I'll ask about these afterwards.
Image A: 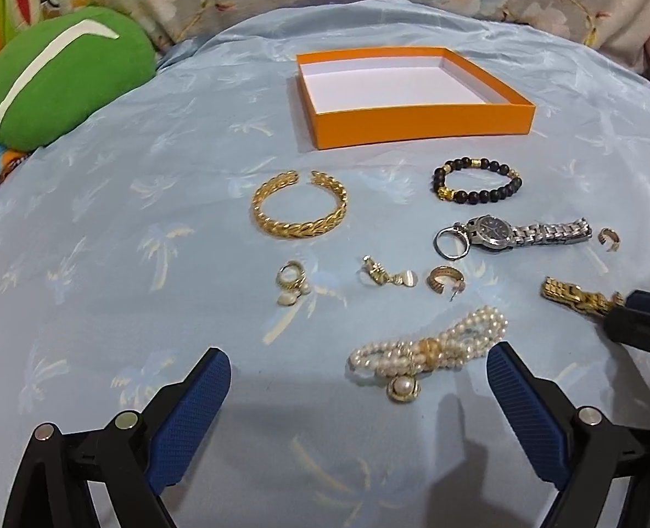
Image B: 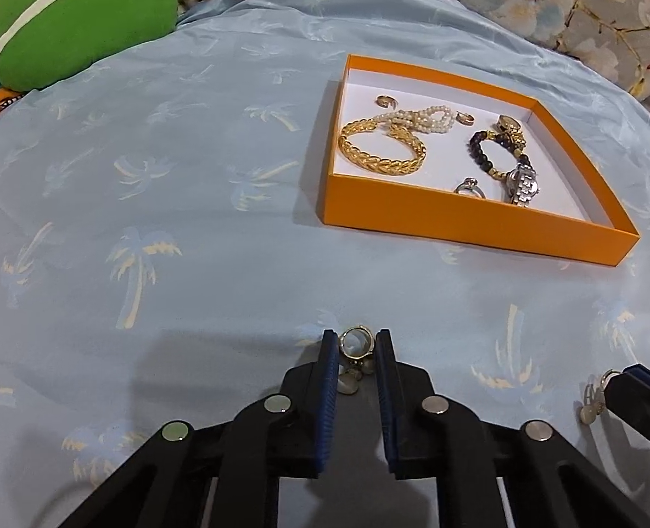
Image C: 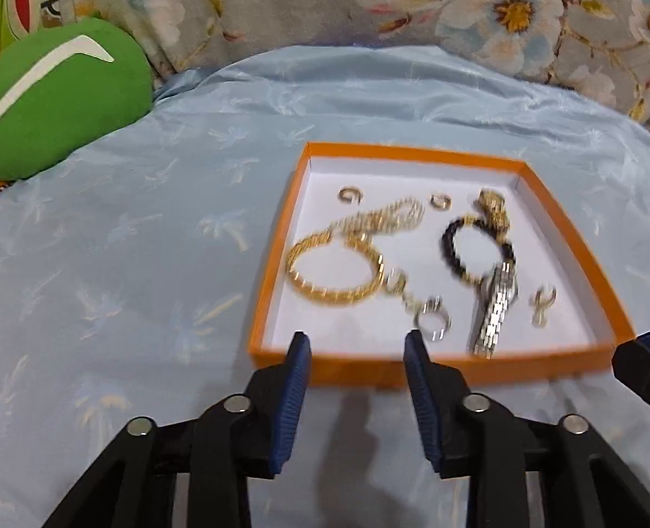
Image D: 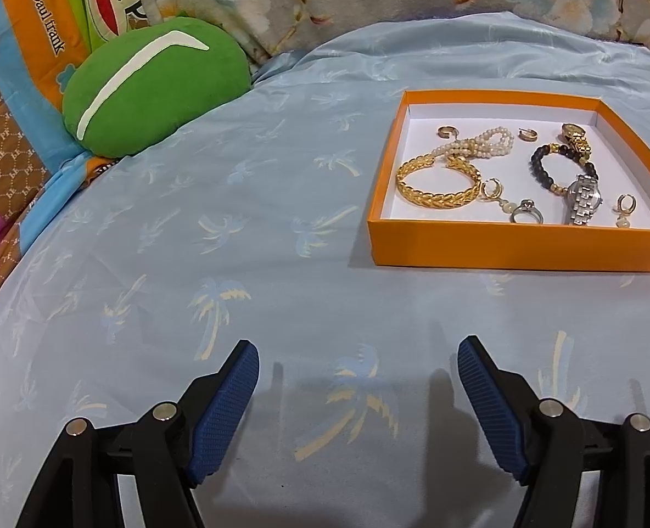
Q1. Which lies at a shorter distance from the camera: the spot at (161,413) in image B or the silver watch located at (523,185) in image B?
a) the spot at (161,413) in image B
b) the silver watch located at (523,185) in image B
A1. a)

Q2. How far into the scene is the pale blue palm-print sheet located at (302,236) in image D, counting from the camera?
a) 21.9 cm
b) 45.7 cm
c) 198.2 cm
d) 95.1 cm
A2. a)

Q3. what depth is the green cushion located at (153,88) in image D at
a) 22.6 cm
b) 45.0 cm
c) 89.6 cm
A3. b)

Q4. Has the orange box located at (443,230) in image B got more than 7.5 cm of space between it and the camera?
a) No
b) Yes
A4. b)

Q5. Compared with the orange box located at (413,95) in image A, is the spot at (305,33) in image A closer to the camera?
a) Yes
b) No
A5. b)

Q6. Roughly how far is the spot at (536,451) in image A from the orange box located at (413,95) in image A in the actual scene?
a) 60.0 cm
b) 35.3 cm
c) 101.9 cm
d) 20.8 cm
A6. b)

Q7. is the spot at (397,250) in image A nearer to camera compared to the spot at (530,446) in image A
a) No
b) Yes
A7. a)

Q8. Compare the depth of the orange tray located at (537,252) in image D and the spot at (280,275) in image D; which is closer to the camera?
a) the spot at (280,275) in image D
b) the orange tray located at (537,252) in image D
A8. b)

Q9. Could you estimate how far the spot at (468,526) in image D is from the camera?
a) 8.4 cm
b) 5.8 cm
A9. a)

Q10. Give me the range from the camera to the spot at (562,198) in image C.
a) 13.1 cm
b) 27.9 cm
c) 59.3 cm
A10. b)

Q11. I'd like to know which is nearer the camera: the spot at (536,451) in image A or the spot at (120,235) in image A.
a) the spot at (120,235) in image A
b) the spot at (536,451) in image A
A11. b)

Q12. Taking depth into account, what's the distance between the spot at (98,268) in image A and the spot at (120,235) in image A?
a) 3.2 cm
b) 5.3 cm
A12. a)

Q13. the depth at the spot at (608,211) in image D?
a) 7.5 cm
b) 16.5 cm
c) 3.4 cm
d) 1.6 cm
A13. b)

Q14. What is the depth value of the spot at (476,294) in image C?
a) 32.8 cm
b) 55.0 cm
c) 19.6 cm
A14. c)

